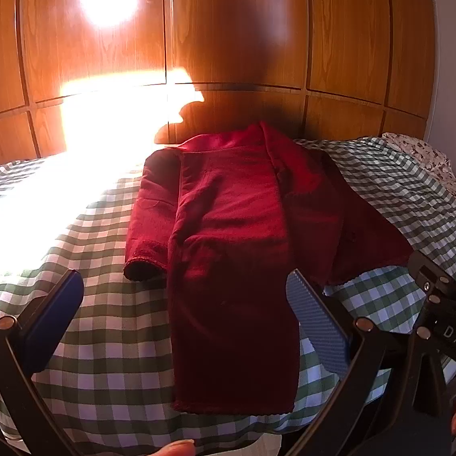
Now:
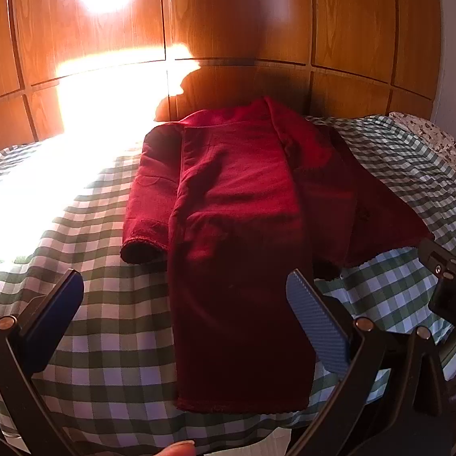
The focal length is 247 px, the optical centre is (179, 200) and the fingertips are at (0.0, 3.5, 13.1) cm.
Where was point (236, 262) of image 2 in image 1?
[228, 281]
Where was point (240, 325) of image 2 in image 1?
[231, 335]
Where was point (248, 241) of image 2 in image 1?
[239, 262]
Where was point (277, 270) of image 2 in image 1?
[266, 288]
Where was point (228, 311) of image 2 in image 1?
[220, 323]
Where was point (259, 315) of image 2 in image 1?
[248, 327]
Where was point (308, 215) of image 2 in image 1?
[295, 239]
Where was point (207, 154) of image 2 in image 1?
[204, 180]
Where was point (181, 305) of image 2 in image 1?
[179, 319]
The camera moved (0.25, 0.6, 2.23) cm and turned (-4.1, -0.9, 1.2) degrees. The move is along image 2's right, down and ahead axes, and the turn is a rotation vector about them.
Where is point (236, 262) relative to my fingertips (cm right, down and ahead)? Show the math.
Same point in image 1: (228, 281)
Lens distortion: small
Corrected for the turn = (228, 281) rotated by (4.1, 0.9, -1.2) degrees = (232, 261)
Shift in x = 232 - 236 = -4 px, too small to triangulate
Estimated depth ≈ 17.2 cm
Right of the camera ≈ 4.1 cm
Down from the camera ≈ 4.5 cm
From the fingertips = (right, down, depth) - fingertips = (4.1, 4.5, 17.2) - (0.0, 3.5, 13.1) = (4.1, 1.0, 4.1) cm
Between the fingers? no
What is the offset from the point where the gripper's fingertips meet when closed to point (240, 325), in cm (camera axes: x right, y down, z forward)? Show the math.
Same point in image 1: (231, 335)
Lens distortion: too large to triangulate
Estimated depth ≈ 13.9 cm
Right of the camera ≈ 3.9 cm
Down from the camera ≈ 7.9 cm
From the fingertips = (right, down, depth) - fingertips = (3.9, 7.9, 13.9) - (0.0, 3.5, 13.1) = (3.9, 4.4, 0.8) cm
Between the fingers? no
